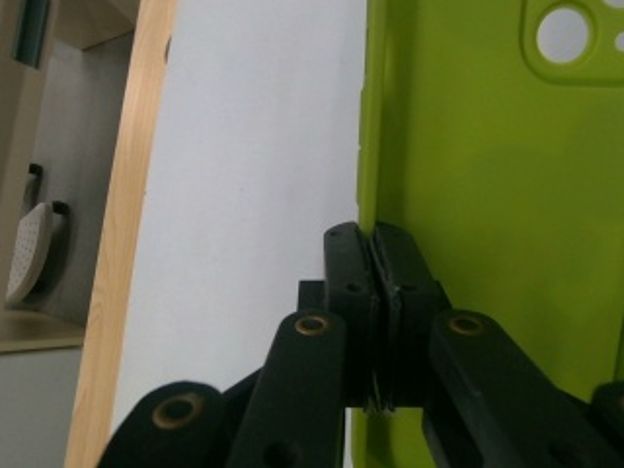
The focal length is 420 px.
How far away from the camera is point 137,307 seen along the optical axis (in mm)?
353

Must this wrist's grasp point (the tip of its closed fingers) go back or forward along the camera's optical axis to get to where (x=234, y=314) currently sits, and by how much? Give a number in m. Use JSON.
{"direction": "forward", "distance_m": 0.177}

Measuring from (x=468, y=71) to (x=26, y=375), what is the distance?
4.864 feet

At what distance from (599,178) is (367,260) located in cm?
5.4

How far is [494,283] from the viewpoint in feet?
0.317

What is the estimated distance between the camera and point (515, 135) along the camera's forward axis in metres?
0.090

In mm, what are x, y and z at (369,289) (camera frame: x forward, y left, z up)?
(76, -10, -10)

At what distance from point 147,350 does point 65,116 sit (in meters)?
1.851

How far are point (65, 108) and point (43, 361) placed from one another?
3.674 ft

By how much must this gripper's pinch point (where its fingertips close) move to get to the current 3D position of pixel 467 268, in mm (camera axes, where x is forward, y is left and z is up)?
(-17, -24, -1)

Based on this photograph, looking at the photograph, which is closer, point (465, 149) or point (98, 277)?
point (465, 149)

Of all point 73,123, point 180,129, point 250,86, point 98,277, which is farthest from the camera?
point 73,123

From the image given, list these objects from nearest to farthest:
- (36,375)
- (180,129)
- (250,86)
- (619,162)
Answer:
(619,162) → (250,86) → (180,129) → (36,375)

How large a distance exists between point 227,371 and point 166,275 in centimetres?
9.6

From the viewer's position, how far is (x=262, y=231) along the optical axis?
28.5cm

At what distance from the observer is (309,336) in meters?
0.068

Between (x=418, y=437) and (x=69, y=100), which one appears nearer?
(x=418, y=437)

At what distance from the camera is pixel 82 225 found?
5.331ft

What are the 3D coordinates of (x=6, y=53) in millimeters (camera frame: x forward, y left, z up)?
(1177, 843, 499)

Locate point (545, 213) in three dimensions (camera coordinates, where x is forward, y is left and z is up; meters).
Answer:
(0.092, -0.052, 0.005)

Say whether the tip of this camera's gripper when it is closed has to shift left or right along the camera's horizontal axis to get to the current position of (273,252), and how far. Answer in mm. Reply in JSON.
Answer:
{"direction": "left", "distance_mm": 37}

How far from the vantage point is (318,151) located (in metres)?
0.267

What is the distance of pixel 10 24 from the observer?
1179 mm

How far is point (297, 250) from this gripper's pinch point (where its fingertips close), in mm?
154

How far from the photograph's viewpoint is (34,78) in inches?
48.72

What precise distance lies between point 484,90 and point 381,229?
0.120 ft

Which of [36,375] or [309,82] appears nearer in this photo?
[309,82]
